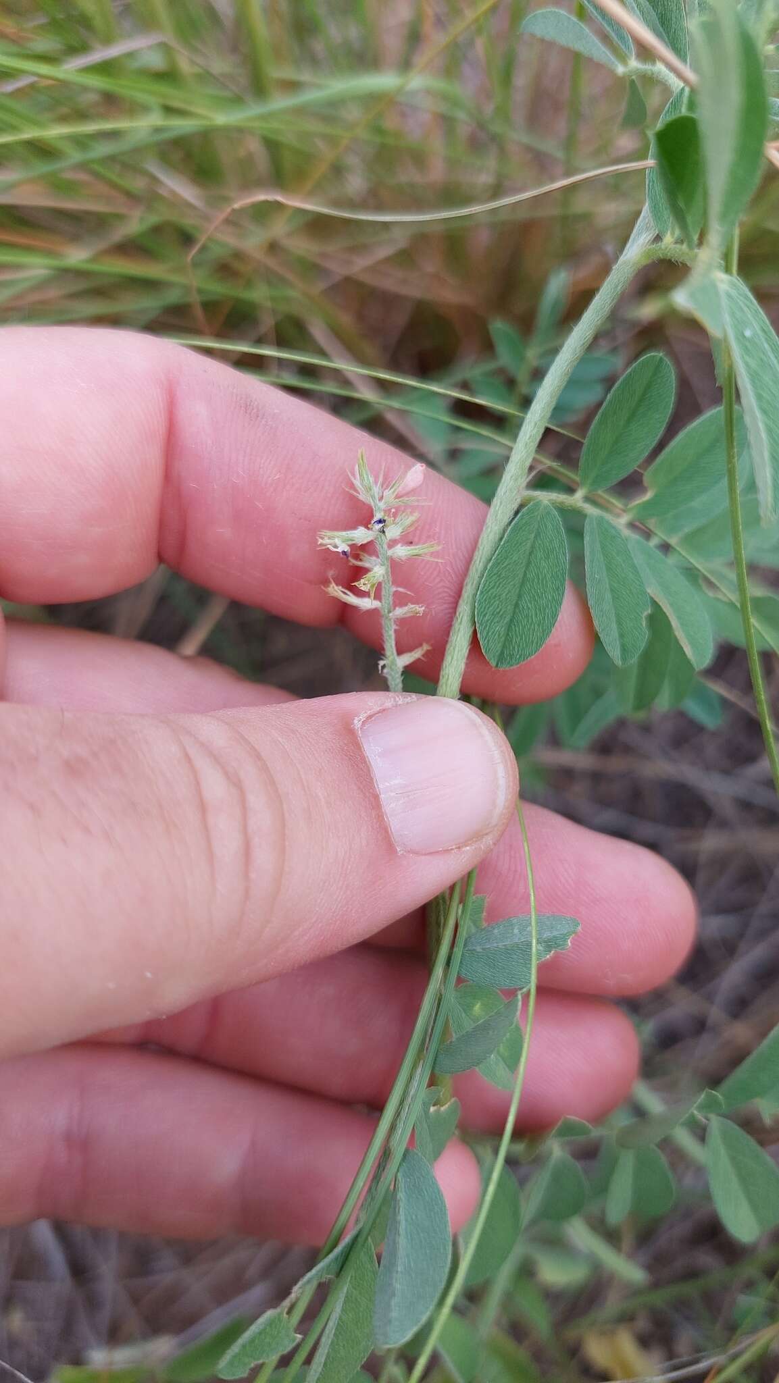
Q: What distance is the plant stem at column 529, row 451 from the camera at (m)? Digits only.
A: 0.130
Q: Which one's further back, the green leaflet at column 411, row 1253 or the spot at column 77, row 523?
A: spot at column 77, row 523
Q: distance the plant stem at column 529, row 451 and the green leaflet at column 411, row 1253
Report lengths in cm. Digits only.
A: 8.5
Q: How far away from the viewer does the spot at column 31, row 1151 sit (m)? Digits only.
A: 0.181
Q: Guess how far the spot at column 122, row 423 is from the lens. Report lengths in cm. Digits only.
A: 16.2
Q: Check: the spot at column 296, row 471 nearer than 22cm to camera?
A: Yes.
